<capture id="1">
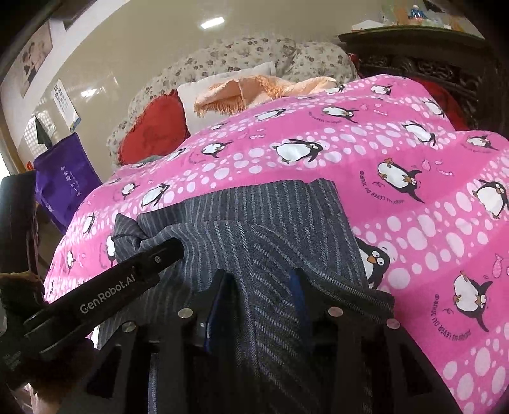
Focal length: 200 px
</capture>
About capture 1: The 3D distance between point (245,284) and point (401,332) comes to 9.3cm.
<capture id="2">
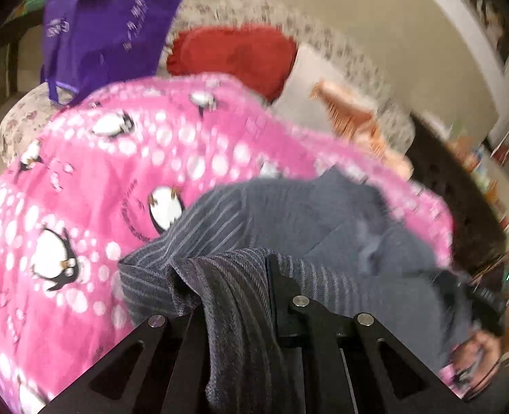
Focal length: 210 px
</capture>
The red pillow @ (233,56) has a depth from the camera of 53.6cm.
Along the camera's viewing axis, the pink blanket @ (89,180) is 14.2cm out.
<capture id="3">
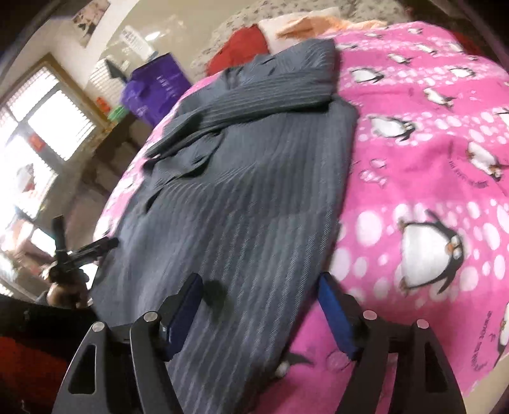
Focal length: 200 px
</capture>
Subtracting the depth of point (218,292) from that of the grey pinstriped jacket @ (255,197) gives 3.1cm.
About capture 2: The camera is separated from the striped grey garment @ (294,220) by 18.9cm.
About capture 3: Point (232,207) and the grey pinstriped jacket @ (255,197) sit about 1.9cm from each other.
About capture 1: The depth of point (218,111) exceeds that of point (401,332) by 53.5cm.
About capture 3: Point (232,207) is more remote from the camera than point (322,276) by 4.1cm.
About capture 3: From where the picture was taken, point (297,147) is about 17.4cm away.
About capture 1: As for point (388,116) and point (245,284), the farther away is point (388,116).
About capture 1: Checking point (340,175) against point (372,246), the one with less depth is point (372,246).
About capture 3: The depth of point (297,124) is 19.6cm.
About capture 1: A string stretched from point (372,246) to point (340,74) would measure 87.8cm.
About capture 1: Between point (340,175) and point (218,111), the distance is 58.6cm.
